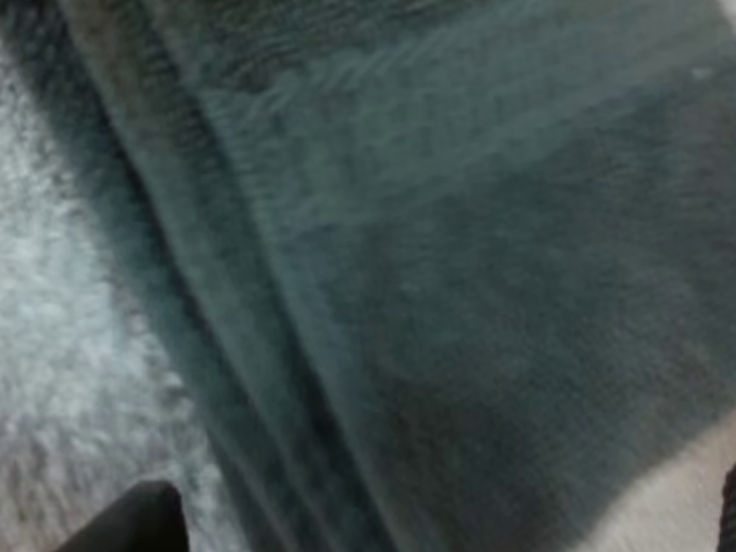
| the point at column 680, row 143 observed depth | 20 centimeters. |
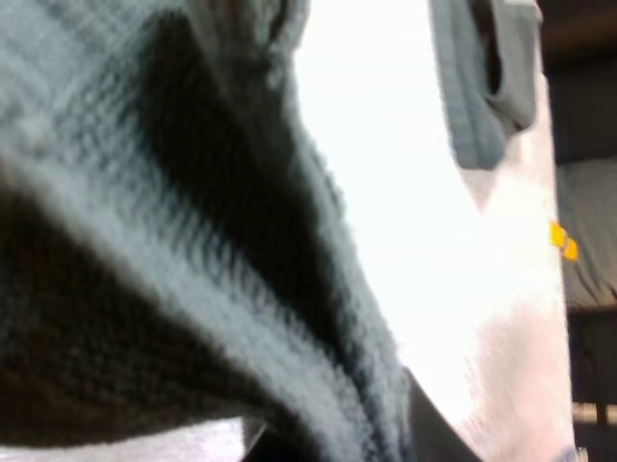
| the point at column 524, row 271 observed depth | 61 centimeters. |
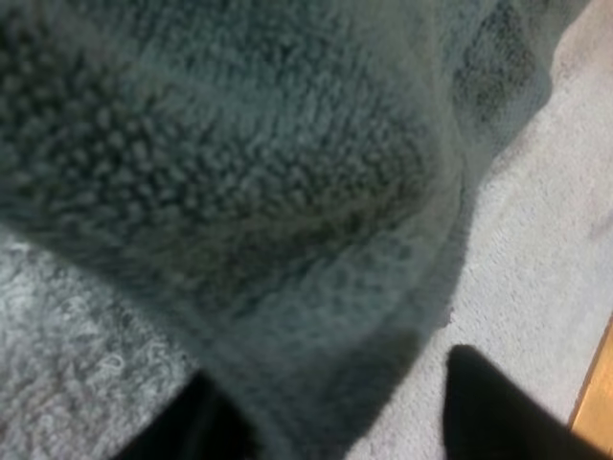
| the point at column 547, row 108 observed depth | 24 centimeters. |
